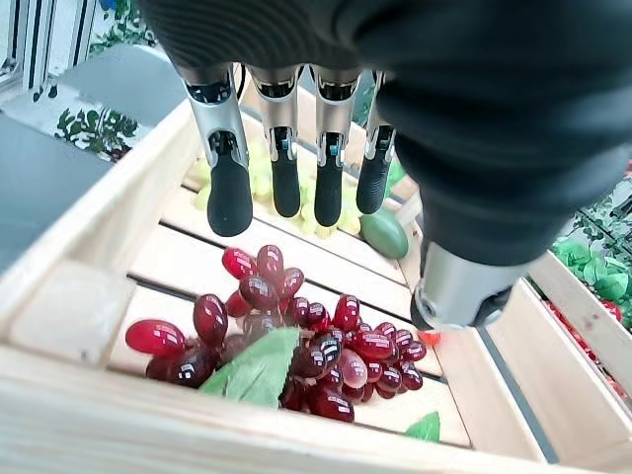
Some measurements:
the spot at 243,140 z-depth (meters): 0.120
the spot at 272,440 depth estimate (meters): 0.086
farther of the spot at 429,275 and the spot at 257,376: spot at 257,376
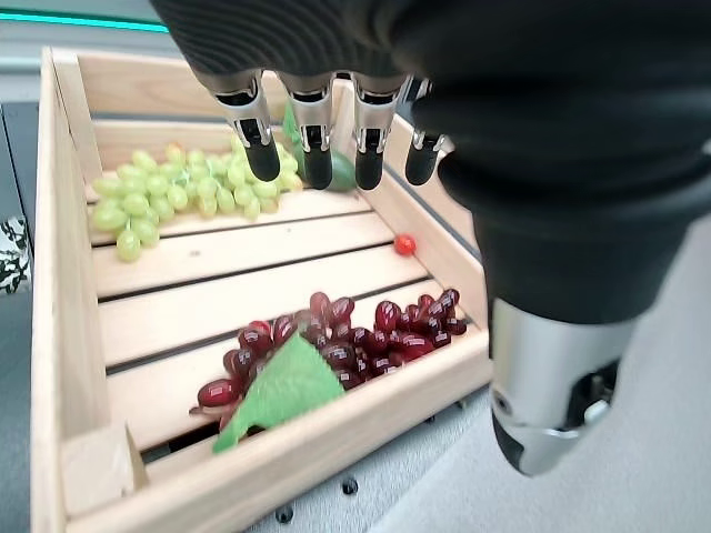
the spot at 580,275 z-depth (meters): 0.063
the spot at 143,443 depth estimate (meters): 0.230
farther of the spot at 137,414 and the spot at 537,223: spot at 137,414
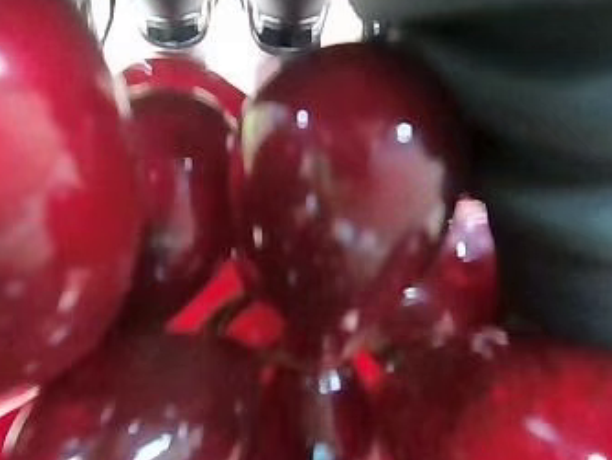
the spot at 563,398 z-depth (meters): 0.068
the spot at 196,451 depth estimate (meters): 0.066
